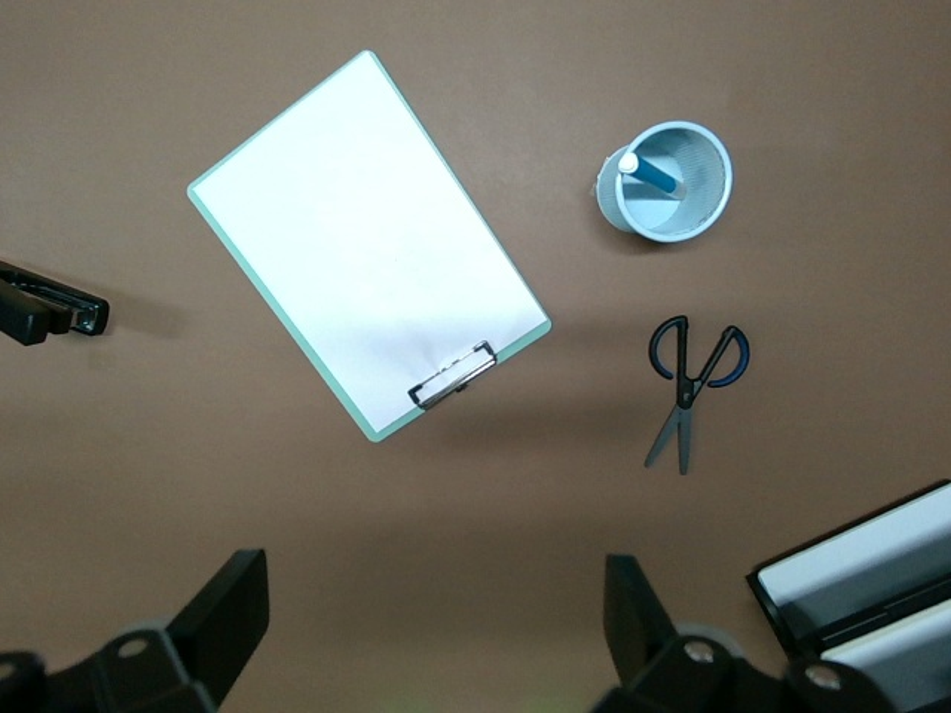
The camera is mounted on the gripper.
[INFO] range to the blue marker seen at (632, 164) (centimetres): 42.6
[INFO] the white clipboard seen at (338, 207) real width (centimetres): 22.0
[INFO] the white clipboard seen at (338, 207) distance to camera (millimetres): 547
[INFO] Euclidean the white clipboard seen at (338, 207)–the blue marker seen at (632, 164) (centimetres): 27.6
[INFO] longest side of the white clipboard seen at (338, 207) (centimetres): 30.9
